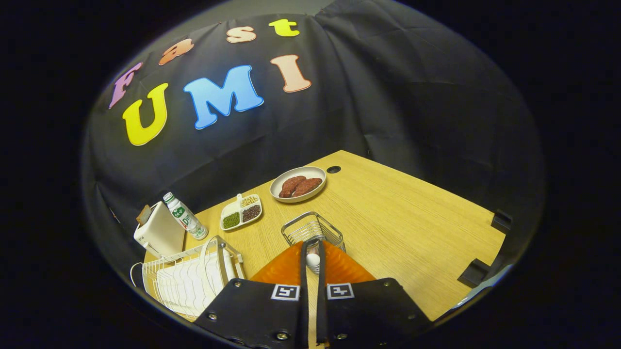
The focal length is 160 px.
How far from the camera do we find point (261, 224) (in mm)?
394

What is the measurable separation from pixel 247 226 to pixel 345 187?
0.310m

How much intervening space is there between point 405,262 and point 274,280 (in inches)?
9.17

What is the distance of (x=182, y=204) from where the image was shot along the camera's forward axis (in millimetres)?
328

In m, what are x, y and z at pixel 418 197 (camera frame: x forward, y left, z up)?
(0.333, -0.258, -0.046)

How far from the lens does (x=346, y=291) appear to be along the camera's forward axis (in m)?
0.061

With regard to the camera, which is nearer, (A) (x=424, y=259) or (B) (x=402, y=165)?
(A) (x=424, y=259)

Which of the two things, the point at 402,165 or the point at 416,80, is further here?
the point at 402,165

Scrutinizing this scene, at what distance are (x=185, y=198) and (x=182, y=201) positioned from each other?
30 mm

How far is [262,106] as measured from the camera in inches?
25.89

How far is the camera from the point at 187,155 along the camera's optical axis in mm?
534

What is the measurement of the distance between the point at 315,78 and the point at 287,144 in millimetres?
482

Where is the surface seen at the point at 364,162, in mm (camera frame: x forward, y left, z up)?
(580, -190, 80)

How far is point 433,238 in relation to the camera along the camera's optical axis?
0.217 meters

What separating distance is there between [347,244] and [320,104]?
80.4cm

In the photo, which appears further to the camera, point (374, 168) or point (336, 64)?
point (336, 64)

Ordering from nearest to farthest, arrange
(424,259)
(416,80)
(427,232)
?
1. (424,259)
2. (427,232)
3. (416,80)

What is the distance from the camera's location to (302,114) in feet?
2.506

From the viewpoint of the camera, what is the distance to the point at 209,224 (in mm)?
442

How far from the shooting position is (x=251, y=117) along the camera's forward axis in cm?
64.7

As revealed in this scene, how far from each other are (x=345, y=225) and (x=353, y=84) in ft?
2.878

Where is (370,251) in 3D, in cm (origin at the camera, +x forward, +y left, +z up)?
(24.6, -10.0, -14.6)

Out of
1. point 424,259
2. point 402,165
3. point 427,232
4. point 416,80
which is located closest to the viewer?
point 424,259
